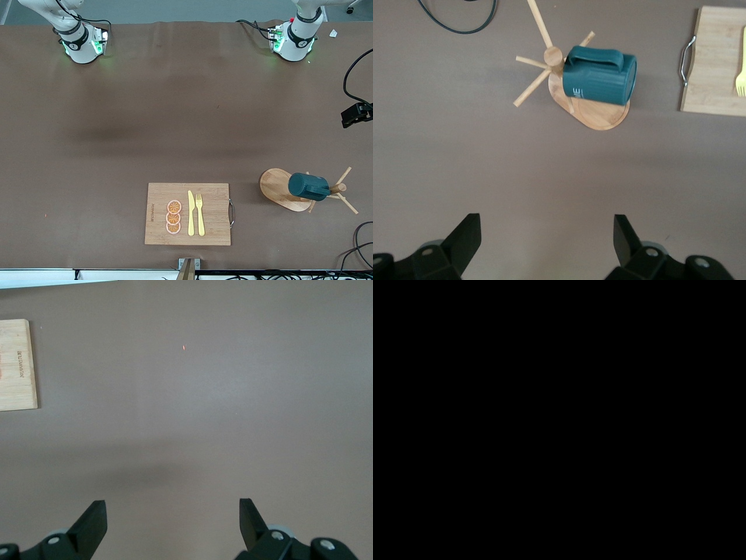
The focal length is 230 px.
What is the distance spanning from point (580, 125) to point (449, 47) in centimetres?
39.1

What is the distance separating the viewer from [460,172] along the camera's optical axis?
0.641 m

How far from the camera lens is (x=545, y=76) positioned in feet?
1.125

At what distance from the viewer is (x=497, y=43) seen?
57.0 centimetres

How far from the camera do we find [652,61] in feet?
1.826

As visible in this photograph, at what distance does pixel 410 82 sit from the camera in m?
0.599

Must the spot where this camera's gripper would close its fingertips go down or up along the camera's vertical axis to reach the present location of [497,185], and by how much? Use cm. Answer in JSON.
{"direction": "down", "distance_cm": 5.9}

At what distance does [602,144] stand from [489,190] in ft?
1.130

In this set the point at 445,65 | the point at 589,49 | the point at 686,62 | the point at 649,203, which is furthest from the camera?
the point at 649,203

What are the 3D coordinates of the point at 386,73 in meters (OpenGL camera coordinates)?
(-0.466, 0.185, -0.598)

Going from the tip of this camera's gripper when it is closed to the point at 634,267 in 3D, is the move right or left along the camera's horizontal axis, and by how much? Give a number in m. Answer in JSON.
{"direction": "right", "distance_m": 0.041}

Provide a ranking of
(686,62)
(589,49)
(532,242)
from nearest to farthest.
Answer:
(589,49) < (686,62) < (532,242)

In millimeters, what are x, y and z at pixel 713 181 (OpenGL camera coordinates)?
(411, -106, -606)

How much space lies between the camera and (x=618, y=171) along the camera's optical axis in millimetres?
615

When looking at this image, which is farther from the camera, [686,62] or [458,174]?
[458,174]

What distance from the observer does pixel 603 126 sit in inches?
22.99

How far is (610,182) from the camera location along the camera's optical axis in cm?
62.2

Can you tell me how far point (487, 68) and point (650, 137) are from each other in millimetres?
462

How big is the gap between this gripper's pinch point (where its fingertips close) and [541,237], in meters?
0.549

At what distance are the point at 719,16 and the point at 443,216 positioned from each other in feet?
2.927

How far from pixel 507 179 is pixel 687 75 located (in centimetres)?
54.2

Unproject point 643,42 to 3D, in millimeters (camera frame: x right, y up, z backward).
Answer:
(200, 245, -550)

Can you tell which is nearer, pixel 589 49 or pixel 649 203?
pixel 589 49

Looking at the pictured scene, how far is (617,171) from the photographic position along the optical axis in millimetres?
615

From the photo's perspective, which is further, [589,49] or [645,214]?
[645,214]

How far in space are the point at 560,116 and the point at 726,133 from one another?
1.420ft

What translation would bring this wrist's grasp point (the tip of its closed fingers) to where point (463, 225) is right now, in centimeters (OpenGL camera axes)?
(-4.7, 1.3, 3.2)
